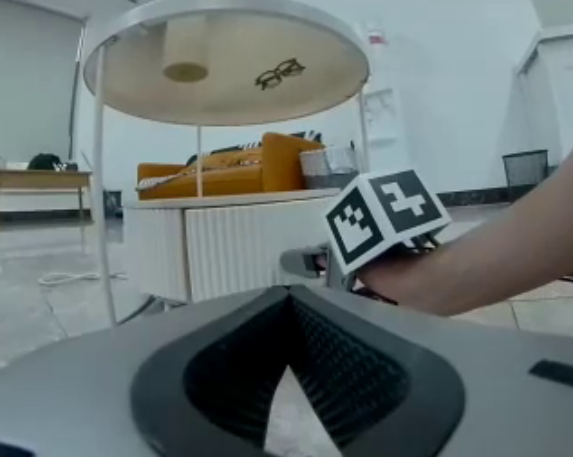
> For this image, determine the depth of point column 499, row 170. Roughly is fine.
1.4 m
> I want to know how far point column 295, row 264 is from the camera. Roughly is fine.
0.3 m
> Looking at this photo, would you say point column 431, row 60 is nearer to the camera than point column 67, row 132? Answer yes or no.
yes
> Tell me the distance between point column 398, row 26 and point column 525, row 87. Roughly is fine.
1.0 m
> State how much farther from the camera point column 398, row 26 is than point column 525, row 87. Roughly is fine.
0.4 m
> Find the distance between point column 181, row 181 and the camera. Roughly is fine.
2.0 m
